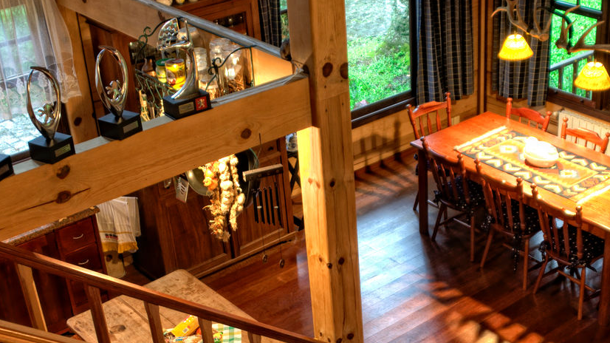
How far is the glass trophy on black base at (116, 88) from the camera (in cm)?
299.2
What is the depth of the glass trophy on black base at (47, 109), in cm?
286.3
